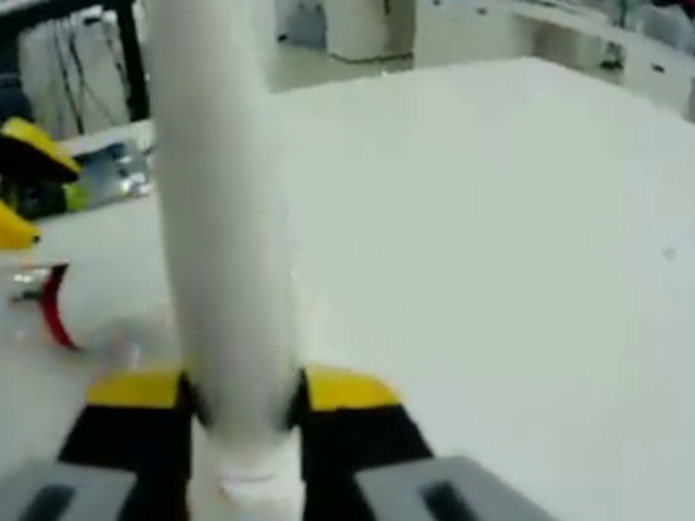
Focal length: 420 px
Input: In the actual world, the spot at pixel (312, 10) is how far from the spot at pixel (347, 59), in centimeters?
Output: 75.3 cm
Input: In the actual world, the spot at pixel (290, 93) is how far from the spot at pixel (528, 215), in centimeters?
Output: 35.2 cm
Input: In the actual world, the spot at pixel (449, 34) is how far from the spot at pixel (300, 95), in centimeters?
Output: 227.0 cm
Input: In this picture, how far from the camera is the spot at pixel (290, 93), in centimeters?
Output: 51.0 cm
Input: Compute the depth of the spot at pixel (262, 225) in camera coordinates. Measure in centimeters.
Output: 8.0 cm
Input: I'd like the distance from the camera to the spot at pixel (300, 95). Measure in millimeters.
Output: 505 mm
